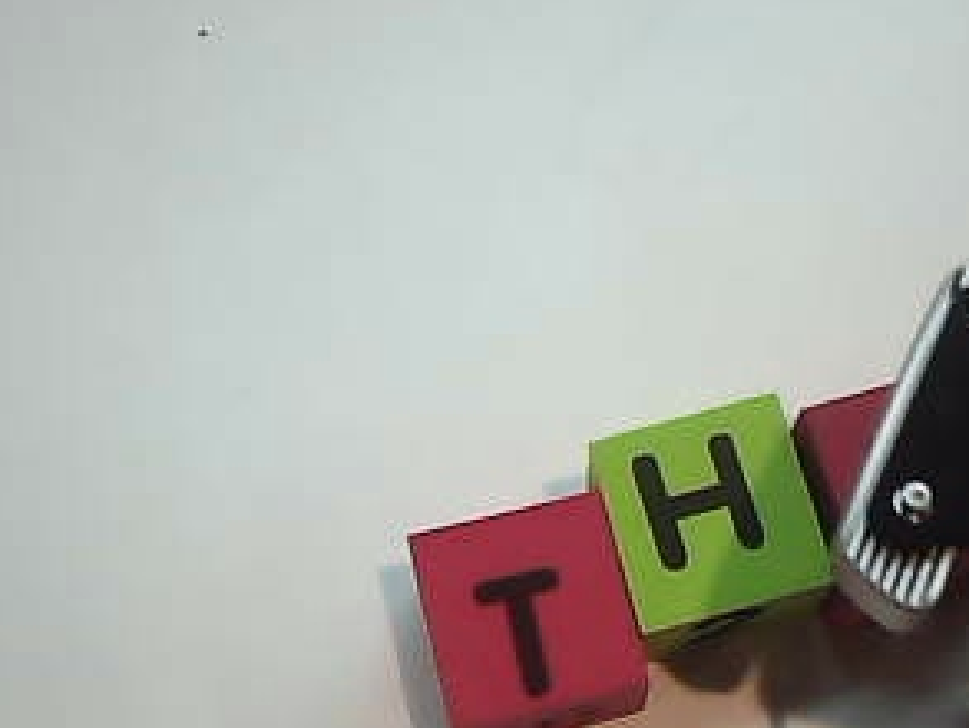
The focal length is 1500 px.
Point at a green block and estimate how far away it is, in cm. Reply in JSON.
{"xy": [712, 511], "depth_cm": 37.3}
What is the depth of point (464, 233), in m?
0.447
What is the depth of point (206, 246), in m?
0.447
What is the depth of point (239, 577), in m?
0.421
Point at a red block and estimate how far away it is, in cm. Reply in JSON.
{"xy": [527, 627], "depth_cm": 36.6}
